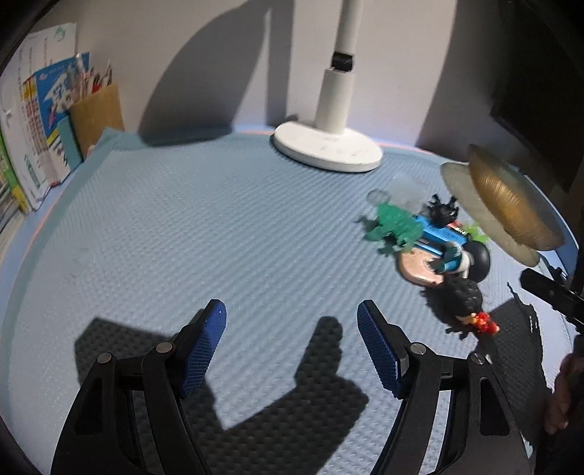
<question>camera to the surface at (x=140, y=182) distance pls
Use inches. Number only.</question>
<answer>8.1</answer>
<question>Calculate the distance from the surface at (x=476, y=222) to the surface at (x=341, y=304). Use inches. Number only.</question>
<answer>10.1</answer>
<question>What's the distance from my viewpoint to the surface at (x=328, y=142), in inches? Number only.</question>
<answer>10.9</answer>
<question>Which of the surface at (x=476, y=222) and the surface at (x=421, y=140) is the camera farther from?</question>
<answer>surface at (x=421, y=140)</answer>
